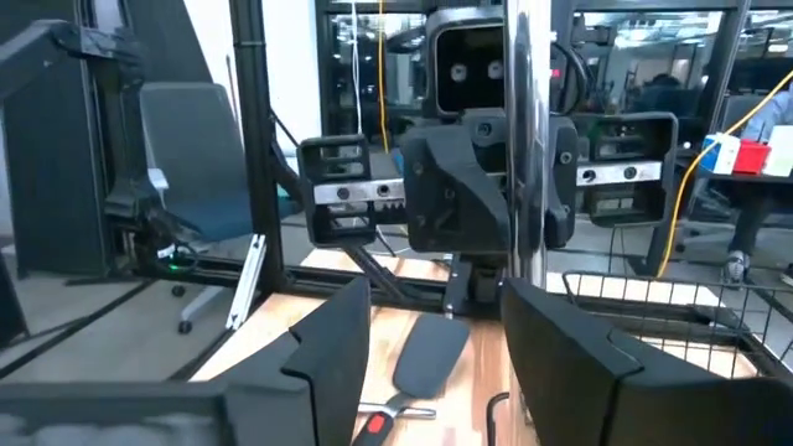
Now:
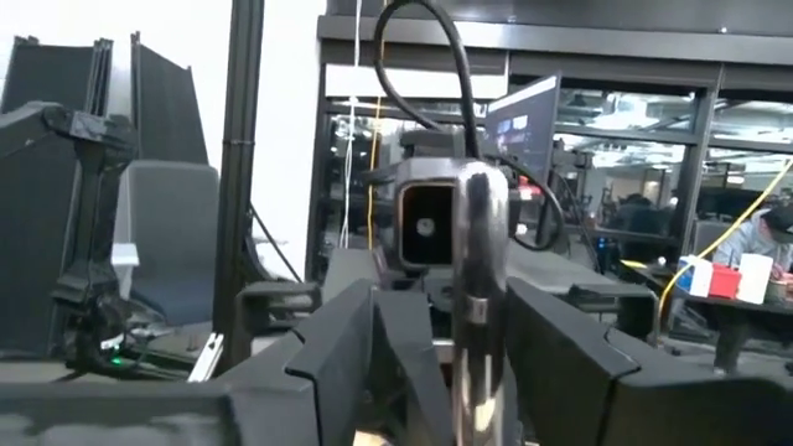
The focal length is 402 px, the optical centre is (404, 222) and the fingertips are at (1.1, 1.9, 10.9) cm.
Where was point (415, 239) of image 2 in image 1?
[449, 89]
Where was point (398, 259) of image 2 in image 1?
[435, 107]
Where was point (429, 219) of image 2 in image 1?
[462, 65]
